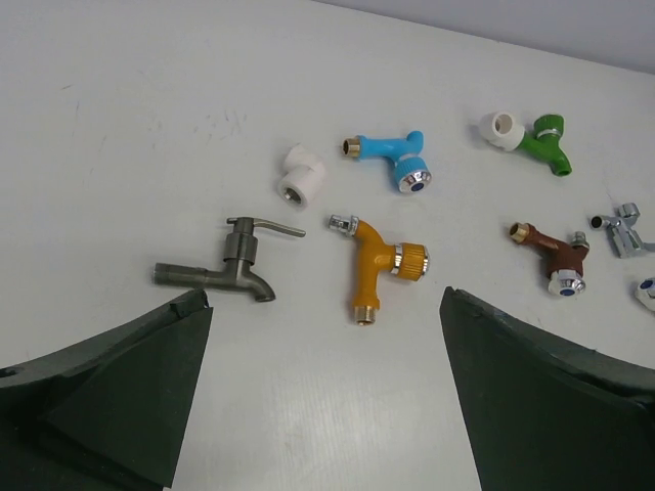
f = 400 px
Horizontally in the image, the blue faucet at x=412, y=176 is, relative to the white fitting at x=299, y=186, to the right.
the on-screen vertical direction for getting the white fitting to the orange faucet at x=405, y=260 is down
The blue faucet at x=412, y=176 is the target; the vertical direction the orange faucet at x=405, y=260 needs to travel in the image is up.
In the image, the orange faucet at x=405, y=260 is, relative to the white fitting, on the right.
